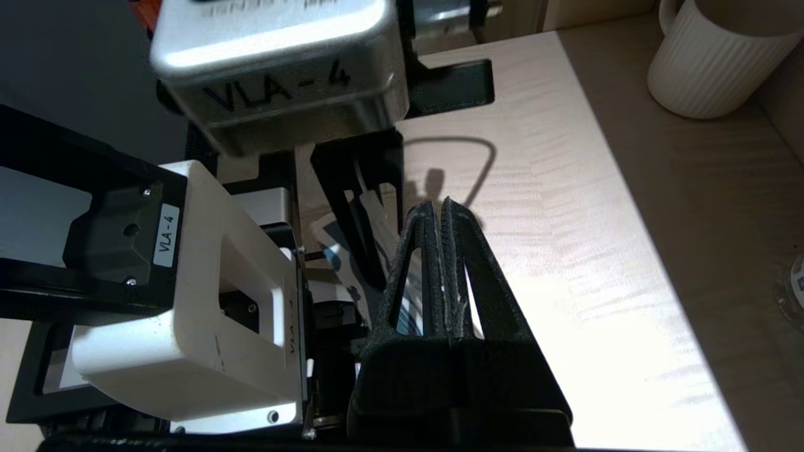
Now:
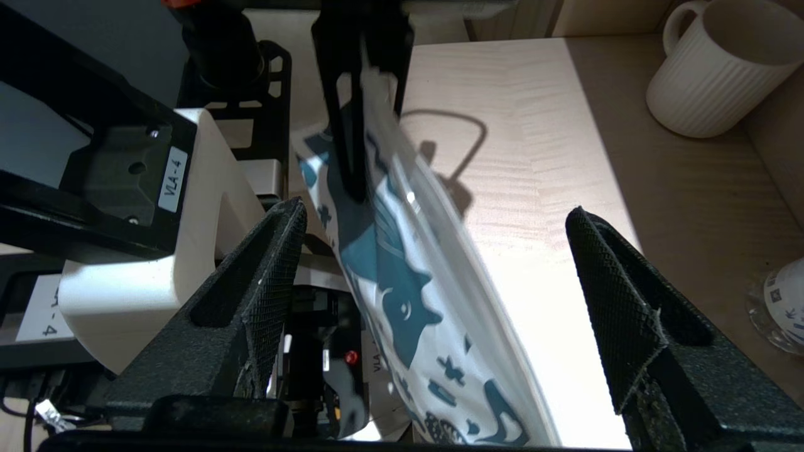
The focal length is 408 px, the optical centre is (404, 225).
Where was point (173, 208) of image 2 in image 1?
[169, 263]
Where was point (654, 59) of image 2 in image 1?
[653, 40]
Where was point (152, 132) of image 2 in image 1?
[145, 191]
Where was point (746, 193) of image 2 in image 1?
[765, 171]
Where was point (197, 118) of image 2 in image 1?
[187, 171]
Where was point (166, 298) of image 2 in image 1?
[169, 350]
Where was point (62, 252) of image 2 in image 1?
[68, 319]
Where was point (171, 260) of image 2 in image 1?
[170, 314]
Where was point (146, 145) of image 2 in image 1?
[139, 206]
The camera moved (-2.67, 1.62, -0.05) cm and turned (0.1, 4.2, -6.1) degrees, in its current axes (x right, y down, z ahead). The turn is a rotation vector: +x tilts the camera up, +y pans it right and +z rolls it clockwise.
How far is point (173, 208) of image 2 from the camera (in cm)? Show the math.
In image 1: (169, 263)
Lens distortion: small
With the camera's turn undone = (169, 263) rotated by (-0.1, -4.2, 6.1) degrees = (124, 238)
Shift in x = 124 − 173 = -49 px
Pixels from centre = 124 − 404 = -280 px
Depth = (focal length × move right − pixels from centre × move ahead) / shift = (408 × (-2.67) − (-280) × (-0.05)) / (-49) = (-1089.36 − 14) / (-49) = -1103.36 / (-49) = 22.5 cm
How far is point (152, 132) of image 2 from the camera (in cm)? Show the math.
In image 1: (145, 191)
Lens distortion: small
With the camera's turn undone = (145, 191) rotated by (-0.1, -4.2, 6.1) degrees = (106, 160)
Shift in x = 106 − 152 = -46 px
Pixels from centre = 106 − 404 = -298 px
Depth = (focal length × move right − pixels from centre × move ahead) / shift = (408 × (-2.67) − (-298) × (-0.05)) / (-46) = (-1089.36 − 14.9) / (-46) = -1104.26 / (-46) = 24.0 cm
